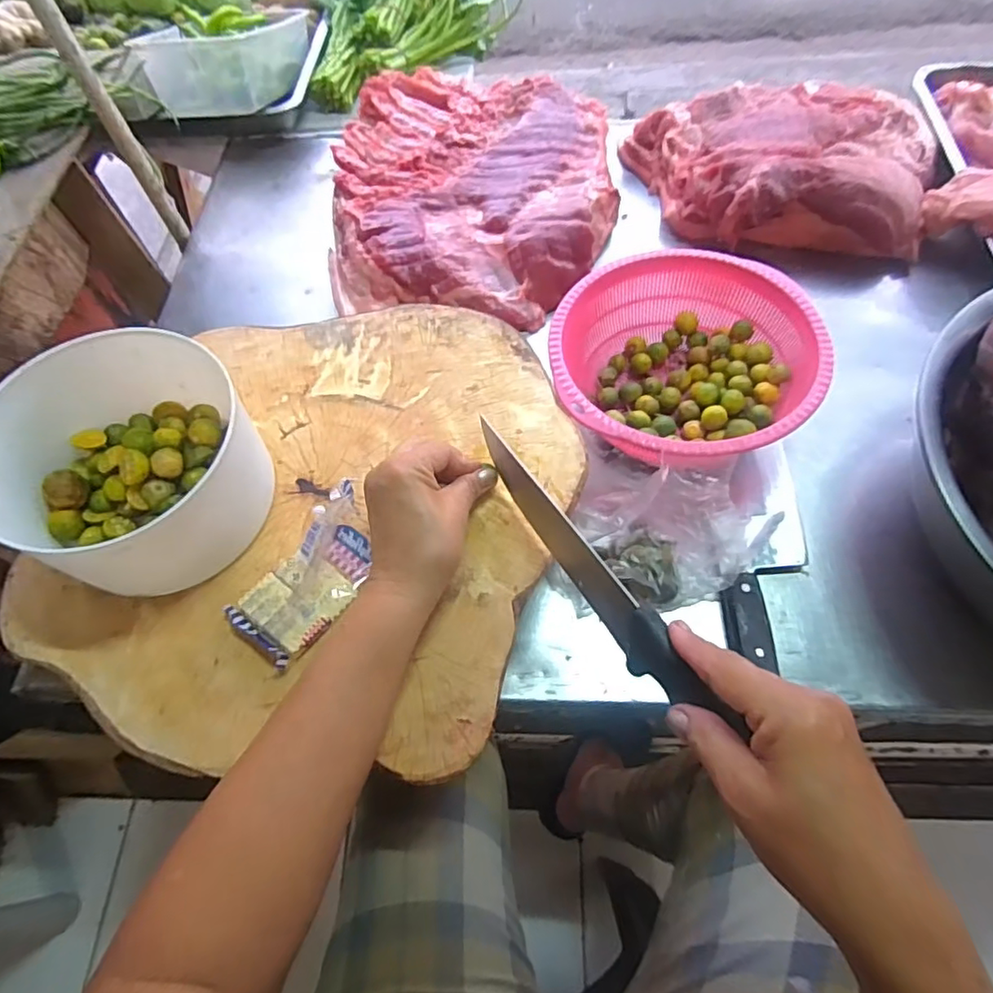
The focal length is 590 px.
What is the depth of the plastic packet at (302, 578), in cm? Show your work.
Endpoints: (354, 487), (229, 627)
Actual size ~ 12.9 cm
Size in the image = sqrt((354 - 229)**2 + (627 - 487)**2) = 188 px
Depth = focal length * actual size / size in the image = 590 * 12.9 / 188 = 40.5 cm
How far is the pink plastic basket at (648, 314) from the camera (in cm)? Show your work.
Endpoints: (547, 357), (834, 357)
Actual size ~ 26.8 cm
Size in the image = 834 - 547 = 287 px
Depth = focal length * actual size / size in the image = 590 * 26.8 / 287 = 55.1 cm
